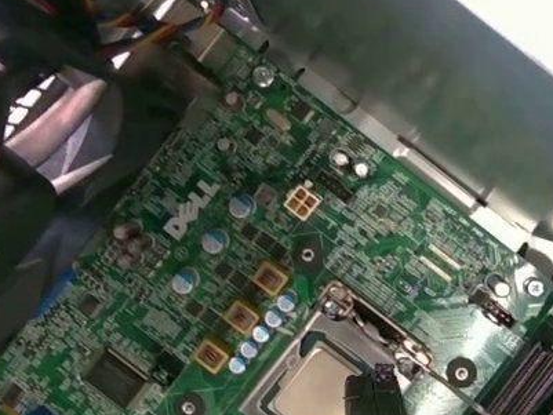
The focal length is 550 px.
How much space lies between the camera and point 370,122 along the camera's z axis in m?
0.21

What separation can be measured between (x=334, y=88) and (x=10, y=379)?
0.556ft

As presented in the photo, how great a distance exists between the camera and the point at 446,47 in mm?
85

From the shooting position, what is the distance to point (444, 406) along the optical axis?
0.693ft

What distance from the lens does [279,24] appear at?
17.7 centimetres

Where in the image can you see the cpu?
(306, 395)

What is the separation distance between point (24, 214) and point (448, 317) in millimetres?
154

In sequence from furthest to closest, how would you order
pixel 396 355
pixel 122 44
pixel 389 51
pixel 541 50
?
pixel 396 355, pixel 122 44, pixel 389 51, pixel 541 50

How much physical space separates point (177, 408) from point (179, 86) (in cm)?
12.4

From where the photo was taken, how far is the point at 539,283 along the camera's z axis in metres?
0.20

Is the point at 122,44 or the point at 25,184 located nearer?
the point at 25,184

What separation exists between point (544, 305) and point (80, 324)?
18.0 cm

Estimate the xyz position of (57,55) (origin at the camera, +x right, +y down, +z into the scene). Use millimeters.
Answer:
(-34, -24, 87)

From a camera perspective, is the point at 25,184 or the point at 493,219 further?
the point at 493,219

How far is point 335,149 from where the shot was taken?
20.7 cm

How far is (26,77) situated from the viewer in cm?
8.3

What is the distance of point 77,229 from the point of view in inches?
6.52

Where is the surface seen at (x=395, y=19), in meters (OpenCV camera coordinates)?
(0.020, -0.032, 0.091)
